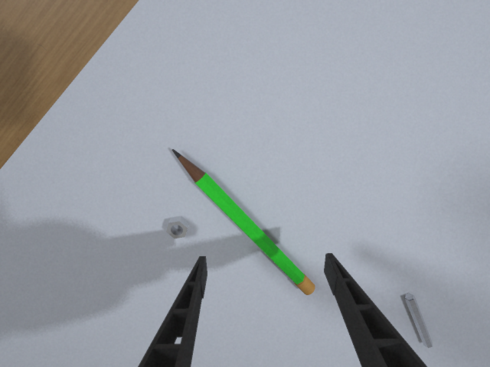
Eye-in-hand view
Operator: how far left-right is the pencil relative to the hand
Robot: Around 1.1 centimeters to the left.
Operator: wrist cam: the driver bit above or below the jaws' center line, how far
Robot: 8.2 centimeters down relative to the gripper axis.
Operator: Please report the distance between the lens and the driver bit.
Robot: Depth: 21.6 centimeters.
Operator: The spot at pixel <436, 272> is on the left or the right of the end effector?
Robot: Easy: right.
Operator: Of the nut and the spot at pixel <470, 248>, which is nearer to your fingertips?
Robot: closer: the nut
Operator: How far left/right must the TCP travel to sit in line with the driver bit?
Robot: I'd say 12.5 centimeters to the right.
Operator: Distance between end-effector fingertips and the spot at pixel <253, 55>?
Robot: The fingertips are 11.3 centimeters from the spot at pixel <253, 55>.
